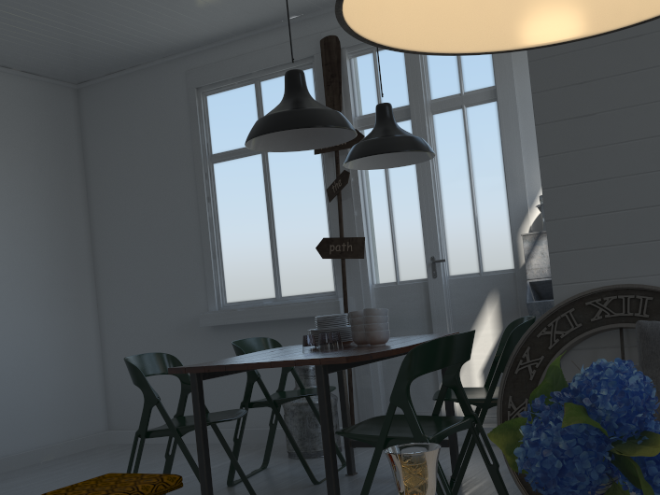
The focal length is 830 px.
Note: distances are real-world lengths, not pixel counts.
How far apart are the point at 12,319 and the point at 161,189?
1.82 meters

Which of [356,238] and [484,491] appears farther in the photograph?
[356,238]

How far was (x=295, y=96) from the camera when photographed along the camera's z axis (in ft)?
15.5

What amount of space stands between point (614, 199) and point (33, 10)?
15.9 feet

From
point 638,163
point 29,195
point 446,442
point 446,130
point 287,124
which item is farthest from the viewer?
point 29,195

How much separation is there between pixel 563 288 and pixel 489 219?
8.91 feet

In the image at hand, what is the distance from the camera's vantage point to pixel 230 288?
7.67 m

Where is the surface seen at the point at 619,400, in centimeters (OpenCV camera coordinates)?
(37, 19, 104)

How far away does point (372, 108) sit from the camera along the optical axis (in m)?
6.96

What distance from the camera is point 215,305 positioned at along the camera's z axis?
301 inches

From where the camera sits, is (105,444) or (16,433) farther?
(105,444)

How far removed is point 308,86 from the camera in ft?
23.8

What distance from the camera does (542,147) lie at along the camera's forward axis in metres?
3.82

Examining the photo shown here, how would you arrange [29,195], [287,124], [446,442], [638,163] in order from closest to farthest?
[638,163] → [287,124] → [446,442] → [29,195]

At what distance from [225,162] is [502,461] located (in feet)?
12.4

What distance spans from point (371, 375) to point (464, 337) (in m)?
3.21

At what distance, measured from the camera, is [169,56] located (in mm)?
7922

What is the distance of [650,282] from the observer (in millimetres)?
3579

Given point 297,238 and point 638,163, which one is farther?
point 297,238

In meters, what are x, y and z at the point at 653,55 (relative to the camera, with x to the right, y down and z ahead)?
(1.39, -0.82, 3.59)

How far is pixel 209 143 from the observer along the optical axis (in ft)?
25.6

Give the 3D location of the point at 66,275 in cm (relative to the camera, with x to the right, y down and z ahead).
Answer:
(-258, 28, 812)

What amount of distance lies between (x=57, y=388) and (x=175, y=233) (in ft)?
6.11
